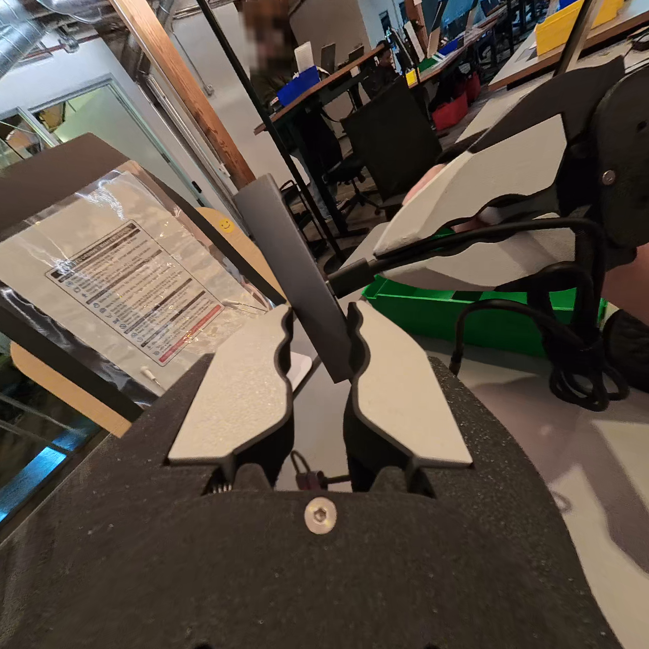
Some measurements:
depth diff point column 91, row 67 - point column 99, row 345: 2.51 m
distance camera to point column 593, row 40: 1.15 m
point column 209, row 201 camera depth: 3.83 m
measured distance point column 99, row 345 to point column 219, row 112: 5.49 m
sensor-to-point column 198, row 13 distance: 4.04 m
